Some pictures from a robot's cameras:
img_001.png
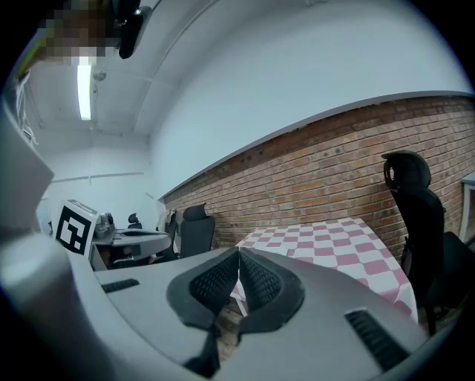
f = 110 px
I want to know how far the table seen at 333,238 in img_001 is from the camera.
0.45 m
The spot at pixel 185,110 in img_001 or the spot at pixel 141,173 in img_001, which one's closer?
the spot at pixel 185,110 in img_001
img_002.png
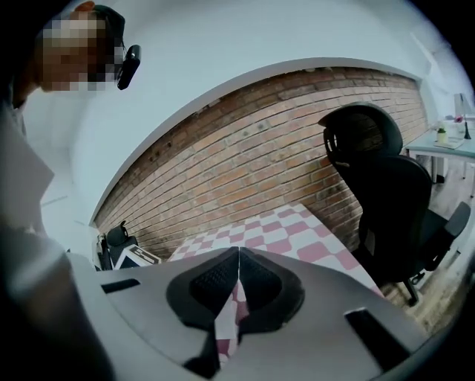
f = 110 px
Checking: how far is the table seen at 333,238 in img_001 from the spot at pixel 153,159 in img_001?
3.08 m
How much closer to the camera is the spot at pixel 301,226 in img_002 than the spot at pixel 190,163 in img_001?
0.86 m
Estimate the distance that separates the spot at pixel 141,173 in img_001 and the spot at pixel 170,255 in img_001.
2.08 m
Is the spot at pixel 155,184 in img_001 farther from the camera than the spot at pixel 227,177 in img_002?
yep
